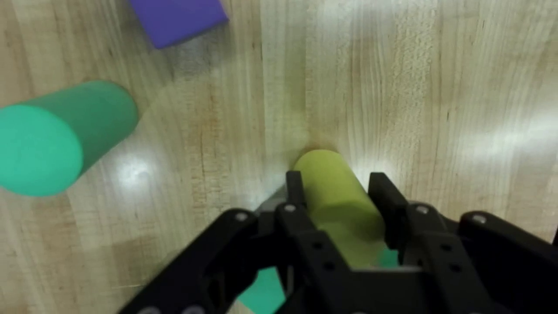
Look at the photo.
> Which object, the point at 541,234 or the point at 47,167, has more distance to the camera?
The point at 541,234, by depth.
> Which object, the point at 192,39 or the point at 412,230, has more distance to the camera?
The point at 192,39, by depth.
> Which object, the point at 116,126 or the point at 262,281, has more distance to the camera?
The point at 262,281, by depth.
> How far from the camera would you say the point at 15,153 is (inches)?
That's 4.9in.
> The point at 412,230 from the point at 262,281, distance (inches)?
About 4.9in apart.
